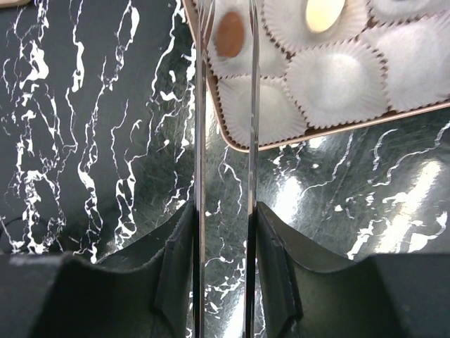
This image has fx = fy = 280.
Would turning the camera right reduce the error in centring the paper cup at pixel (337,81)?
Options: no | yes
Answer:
yes
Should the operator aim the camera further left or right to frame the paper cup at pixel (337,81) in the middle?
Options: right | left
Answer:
right
